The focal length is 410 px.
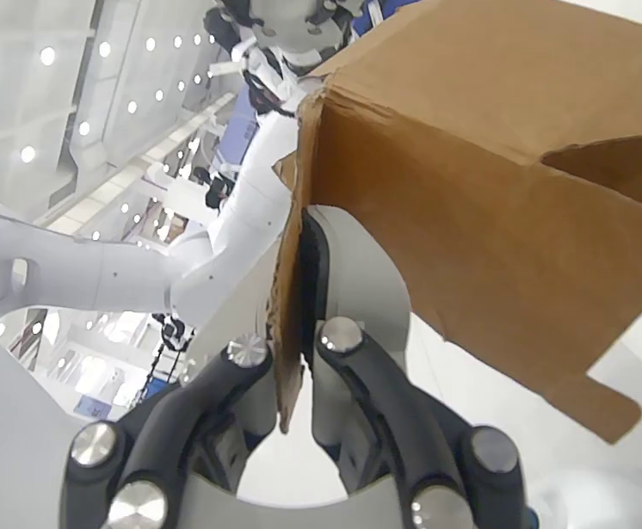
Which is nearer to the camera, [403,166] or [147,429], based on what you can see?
[147,429]

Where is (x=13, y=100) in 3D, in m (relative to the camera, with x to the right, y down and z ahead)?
(-3.651, -1.963, 4.504)

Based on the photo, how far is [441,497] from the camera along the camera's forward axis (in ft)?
0.198

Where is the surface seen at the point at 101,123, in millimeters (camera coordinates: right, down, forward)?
(-3300, -2160, 5994)

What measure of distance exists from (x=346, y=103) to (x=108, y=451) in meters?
0.107

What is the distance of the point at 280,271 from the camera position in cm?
10.6

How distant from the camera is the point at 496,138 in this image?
115mm

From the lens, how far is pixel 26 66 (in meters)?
4.457

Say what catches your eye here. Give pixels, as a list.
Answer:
- cardboard (293, 284)

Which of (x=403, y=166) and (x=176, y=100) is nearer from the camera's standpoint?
(x=403, y=166)

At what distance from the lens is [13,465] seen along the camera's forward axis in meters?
0.255

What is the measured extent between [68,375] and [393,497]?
248.20 inches

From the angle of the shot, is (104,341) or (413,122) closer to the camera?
(413,122)

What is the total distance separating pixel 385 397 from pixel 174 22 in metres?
7.741

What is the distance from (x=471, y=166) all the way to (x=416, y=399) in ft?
0.232

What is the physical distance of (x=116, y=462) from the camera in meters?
0.068

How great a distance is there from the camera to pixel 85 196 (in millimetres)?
6088

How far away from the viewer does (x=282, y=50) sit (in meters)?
0.319
